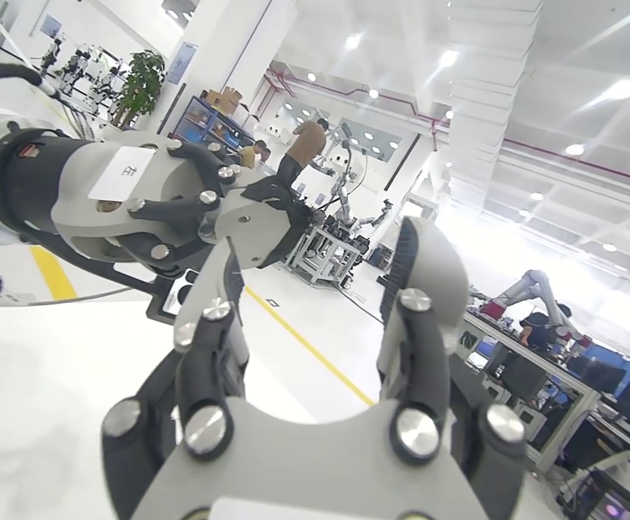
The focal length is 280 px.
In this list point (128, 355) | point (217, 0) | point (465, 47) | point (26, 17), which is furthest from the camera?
point (26, 17)

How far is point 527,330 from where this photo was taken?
10.242 ft

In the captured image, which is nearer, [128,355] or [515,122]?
[128,355]

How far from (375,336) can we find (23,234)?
3.760 metres

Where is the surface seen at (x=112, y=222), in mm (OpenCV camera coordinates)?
(-96, -18, 129)

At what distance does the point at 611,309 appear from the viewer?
5.292 m

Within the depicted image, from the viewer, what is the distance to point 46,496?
25.0cm

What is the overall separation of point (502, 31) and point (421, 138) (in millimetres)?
3052

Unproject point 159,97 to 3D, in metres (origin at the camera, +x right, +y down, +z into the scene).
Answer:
(-2.557, -2.690, 4.280)

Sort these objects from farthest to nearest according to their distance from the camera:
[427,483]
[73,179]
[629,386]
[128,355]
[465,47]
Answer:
1. [465,47]
2. [629,386]
3. [128,355]
4. [73,179]
5. [427,483]

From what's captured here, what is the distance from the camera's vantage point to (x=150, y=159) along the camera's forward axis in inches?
5.83

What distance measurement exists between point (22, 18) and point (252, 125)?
446.5 centimetres

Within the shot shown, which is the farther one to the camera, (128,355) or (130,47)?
(130,47)

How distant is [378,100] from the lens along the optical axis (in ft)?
20.310

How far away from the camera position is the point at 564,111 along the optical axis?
4.183 meters

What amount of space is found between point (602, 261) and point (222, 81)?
312.64 inches

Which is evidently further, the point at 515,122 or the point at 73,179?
the point at 515,122

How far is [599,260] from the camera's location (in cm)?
556.0

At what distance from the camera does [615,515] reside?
2.128 meters

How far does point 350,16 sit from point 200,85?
3034mm

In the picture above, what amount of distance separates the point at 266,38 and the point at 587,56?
4.695 metres

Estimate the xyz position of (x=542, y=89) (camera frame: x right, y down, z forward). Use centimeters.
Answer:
(351.3, -265.4, 405.2)

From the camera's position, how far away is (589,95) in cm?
378.8
